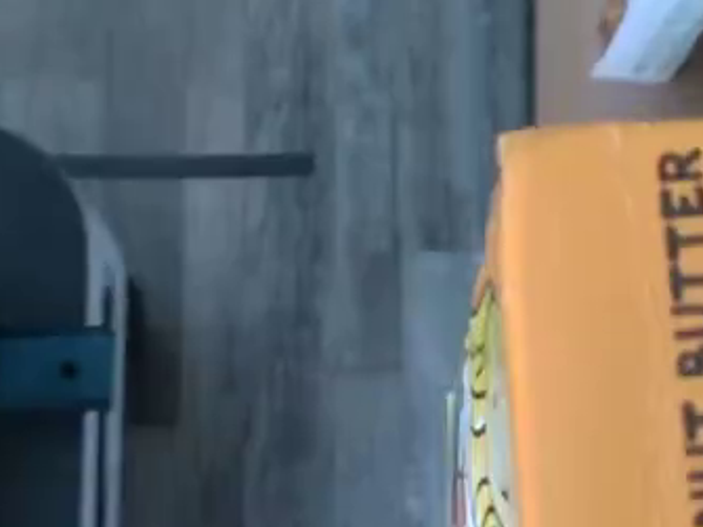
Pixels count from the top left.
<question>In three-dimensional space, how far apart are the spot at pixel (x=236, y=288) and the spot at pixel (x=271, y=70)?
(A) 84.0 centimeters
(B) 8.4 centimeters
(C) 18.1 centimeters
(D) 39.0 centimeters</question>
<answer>(C) 18.1 centimeters</answer>
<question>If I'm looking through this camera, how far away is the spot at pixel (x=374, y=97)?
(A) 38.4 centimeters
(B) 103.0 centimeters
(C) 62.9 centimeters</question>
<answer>(B) 103.0 centimeters</answer>
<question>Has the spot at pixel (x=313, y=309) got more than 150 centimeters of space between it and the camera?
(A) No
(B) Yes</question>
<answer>(A) No</answer>
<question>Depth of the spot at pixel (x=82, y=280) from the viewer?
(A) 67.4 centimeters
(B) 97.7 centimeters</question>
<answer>(A) 67.4 centimeters</answer>
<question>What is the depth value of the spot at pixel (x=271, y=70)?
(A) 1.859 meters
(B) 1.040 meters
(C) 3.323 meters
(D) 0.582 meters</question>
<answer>(B) 1.040 meters</answer>
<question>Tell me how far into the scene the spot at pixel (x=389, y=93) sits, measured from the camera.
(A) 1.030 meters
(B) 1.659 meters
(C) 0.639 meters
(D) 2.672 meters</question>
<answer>(A) 1.030 meters</answer>
